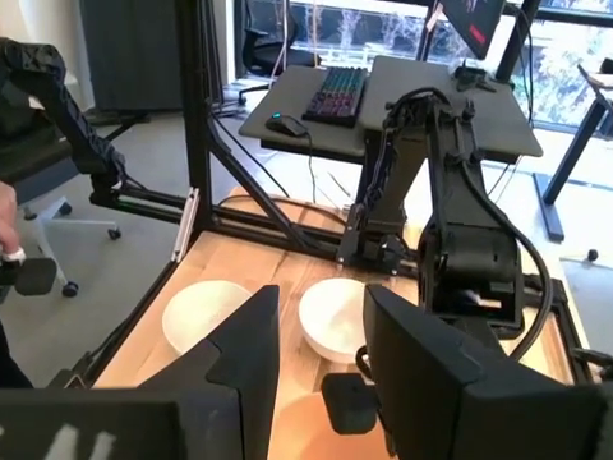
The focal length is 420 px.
<question>Point x=109, y=350 and point x=93, y=224: which is further from the camera?</question>
<answer>point x=93, y=224</answer>
<question>So how far away from us is point x=96, y=421 in this picture?</question>
<answer>around 34 mm</answer>
<question>Which of these is closer to the viewer: point x=42, y=118 or point x=233, y=288?</question>
<answer>point x=233, y=288</answer>
<question>Any idea how far point x=215, y=198 is from point x=109, y=350?</question>
<answer>around 469 mm</answer>
<question>how far away is point x=321, y=146 from the camera in this shot</question>
<answer>around 1167 mm</answer>
<question>Find the depth of point x=215, y=198.</question>
<answer>around 1028 mm</answer>
